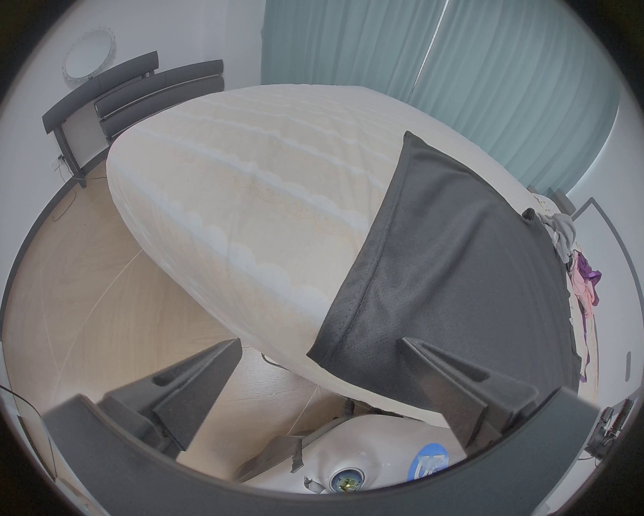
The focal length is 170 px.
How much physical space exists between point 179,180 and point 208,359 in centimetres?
16.9

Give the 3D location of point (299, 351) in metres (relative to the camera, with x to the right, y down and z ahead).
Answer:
(-0.016, 0.073, 0.125)

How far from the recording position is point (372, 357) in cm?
9.5

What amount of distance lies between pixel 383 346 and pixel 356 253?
6.7 centimetres

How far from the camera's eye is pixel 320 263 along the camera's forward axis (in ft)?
0.393

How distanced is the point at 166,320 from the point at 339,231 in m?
0.607

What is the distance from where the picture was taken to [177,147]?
159 mm

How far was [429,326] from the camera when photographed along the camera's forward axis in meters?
0.105

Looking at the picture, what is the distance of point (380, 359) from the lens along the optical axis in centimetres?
9.5

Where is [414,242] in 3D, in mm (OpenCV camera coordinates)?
(80, -14, 139)

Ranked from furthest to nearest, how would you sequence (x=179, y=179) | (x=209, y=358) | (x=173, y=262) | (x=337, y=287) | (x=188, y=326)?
(x=188, y=326)
(x=173, y=262)
(x=179, y=179)
(x=337, y=287)
(x=209, y=358)

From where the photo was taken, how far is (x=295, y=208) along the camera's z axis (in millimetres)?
139

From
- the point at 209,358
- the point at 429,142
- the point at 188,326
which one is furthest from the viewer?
the point at 188,326

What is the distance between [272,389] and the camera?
0.391 metres

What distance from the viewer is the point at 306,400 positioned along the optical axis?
390 mm

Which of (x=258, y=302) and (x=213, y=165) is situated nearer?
(x=258, y=302)

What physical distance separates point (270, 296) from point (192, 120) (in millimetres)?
334

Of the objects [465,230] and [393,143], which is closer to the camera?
[465,230]

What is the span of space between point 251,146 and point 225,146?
3.1 cm

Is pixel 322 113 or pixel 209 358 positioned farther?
pixel 322 113

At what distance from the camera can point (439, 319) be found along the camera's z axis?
10.7 cm

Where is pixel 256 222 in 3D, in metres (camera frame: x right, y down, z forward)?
(-0.049, -0.027, 0.126)

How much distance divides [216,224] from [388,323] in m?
0.142
